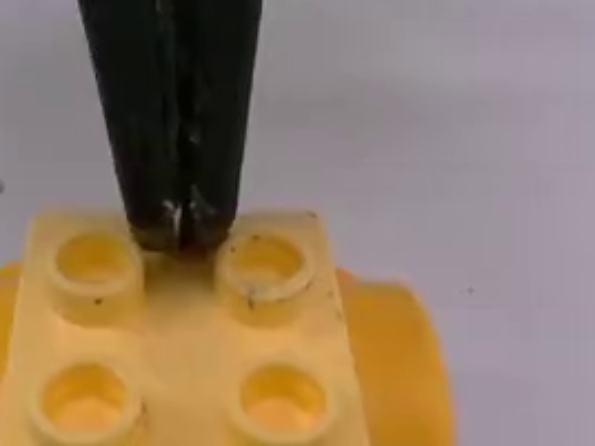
[request] How much distance separates the camera from the spot at pixel (305, 138)?
[reply] 168 mm, roughly.
[request] Does the spot at pixel (580, 43) sit beyond the 100 mm mark from the camera? True or false?
[reply] True
[request] Checking: how far is the spot at pixel (340, 154) from the spot at pixel (298, 387)?
[reply] Close to 87 mm.
[request] Tell me how far into the scene the spot at pixel (387, 318) sits, measured from the camera.
[reply] Estimated at 95 mm.
